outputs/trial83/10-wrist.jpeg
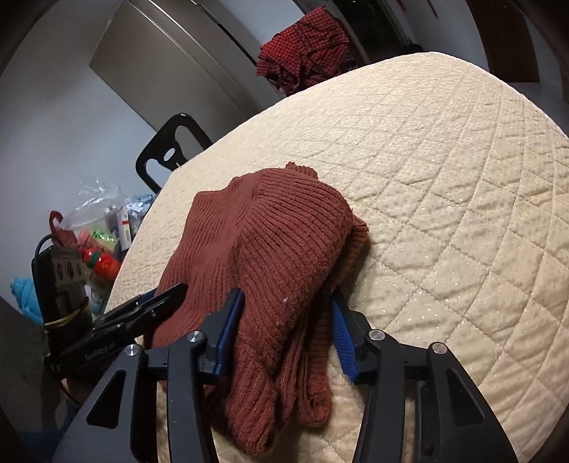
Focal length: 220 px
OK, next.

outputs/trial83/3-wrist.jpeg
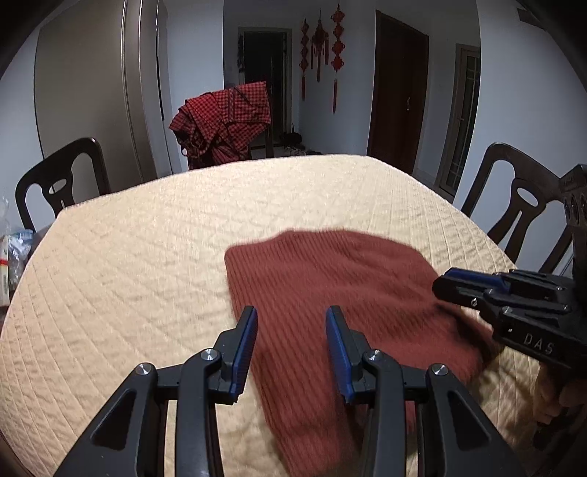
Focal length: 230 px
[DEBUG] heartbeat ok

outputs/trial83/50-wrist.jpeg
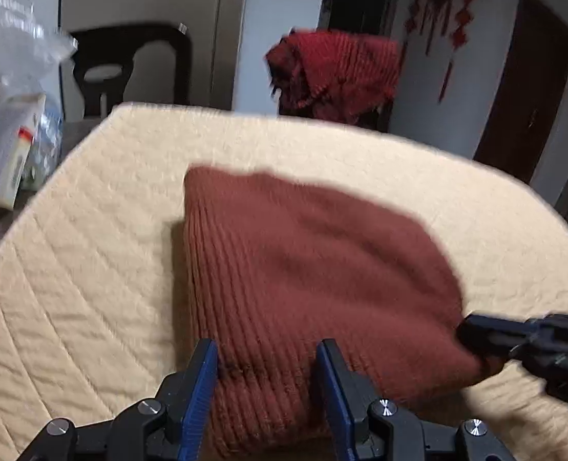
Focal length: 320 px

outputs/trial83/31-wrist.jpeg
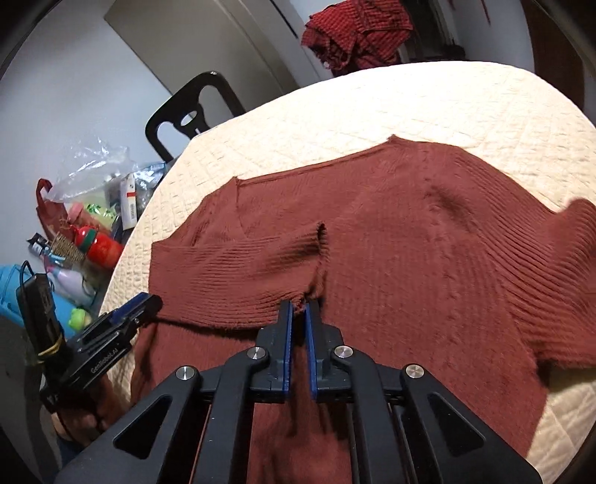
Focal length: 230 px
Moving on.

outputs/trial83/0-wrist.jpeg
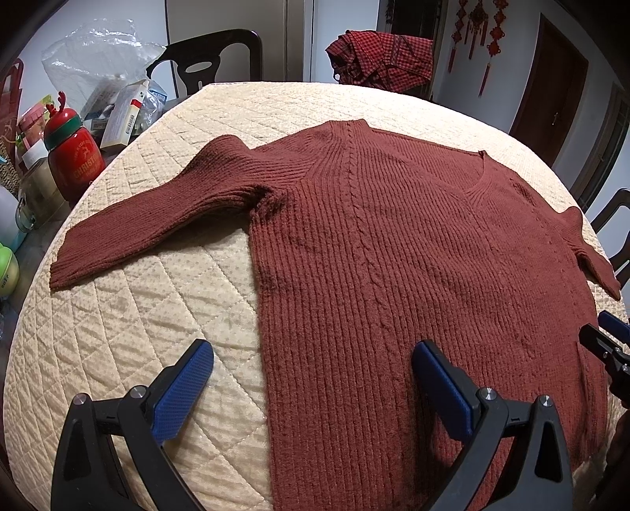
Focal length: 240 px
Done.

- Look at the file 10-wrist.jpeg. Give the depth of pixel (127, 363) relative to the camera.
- 53 mm.
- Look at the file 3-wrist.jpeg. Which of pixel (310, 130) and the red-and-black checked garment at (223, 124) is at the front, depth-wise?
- The red-and-black checked garment at (223, 124).
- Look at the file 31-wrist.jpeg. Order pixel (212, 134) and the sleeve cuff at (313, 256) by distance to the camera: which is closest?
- The sleeve cuff at (313, 256).
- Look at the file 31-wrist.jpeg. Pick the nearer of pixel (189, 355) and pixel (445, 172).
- Pixel (445, 172).
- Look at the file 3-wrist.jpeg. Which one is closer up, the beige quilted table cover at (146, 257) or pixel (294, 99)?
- The beige quilted table cover at (146, 257).
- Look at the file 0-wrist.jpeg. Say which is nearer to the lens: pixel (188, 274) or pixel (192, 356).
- Pixel (192, 356).
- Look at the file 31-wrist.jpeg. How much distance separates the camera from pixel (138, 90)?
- 695 mm.
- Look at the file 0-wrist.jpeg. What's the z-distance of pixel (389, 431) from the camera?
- 84 mm.
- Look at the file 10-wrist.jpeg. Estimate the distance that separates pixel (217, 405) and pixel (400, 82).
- 363 mm.
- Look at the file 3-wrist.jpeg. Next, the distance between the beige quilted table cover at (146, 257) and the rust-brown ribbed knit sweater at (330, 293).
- 235 mm.
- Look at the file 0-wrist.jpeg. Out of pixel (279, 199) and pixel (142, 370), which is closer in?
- Pixel (142, 370).
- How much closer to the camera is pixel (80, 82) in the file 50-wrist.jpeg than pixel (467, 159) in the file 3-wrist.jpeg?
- 469 mm.
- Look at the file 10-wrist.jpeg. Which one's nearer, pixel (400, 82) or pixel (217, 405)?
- Pixel (217, 405).
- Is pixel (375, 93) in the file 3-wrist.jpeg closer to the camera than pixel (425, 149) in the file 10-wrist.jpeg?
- Nope.
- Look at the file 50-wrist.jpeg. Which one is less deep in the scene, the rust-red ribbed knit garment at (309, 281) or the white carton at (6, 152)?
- The rust-red ribbed knit garment.
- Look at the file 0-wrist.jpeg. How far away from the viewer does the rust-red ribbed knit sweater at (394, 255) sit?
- 140 mm.
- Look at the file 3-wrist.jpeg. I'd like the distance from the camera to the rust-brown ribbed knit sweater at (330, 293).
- 171 mm.
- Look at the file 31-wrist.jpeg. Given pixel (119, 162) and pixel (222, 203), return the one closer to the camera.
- Pixel (222, 203).
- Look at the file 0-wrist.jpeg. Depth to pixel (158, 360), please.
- 103 mm.
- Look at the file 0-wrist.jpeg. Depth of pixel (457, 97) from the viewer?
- 1801 mm.
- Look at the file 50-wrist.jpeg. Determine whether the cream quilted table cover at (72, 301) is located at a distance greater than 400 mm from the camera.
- Nope.
